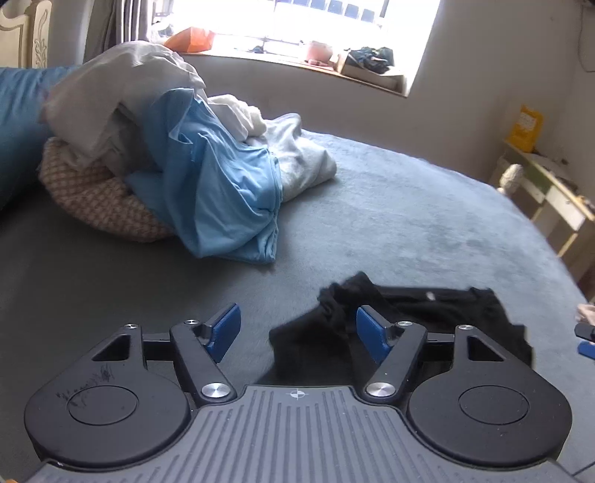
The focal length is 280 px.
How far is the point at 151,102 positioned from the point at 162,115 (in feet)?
0.12

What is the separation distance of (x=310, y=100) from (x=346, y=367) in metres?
1.28

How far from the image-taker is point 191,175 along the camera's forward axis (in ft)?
0.99

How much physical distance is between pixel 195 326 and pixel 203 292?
18.7 centimetres

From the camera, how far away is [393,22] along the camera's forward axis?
4.146 ft

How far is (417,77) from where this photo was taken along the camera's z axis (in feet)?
3.63

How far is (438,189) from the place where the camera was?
59.4cm

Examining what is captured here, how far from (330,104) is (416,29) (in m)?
0.71

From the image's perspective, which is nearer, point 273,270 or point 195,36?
point 273,270

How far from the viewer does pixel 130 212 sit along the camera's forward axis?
0.896 ft

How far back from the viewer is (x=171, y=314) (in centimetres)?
23.8

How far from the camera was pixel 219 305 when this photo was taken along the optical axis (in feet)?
0.85

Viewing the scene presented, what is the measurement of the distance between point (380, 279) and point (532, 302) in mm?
339

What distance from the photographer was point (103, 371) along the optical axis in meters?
0.06

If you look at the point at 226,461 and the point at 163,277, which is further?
the point at 163,277

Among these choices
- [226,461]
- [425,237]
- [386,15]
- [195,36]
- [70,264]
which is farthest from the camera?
[386,15]

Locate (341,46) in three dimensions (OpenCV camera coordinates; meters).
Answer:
(0.236, -1.235, 1.386)

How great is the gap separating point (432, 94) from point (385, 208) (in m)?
1.10

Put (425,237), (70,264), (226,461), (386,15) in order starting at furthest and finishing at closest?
1. (386,15)
2. (425,237)
3. (70,264)
4. (226,461)

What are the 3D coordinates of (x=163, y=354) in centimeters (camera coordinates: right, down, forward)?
(-5.2, 4.1, 8.5)

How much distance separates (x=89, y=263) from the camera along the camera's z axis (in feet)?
0.81

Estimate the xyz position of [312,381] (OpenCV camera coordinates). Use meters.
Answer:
(0.007, 0.118, 0.213)
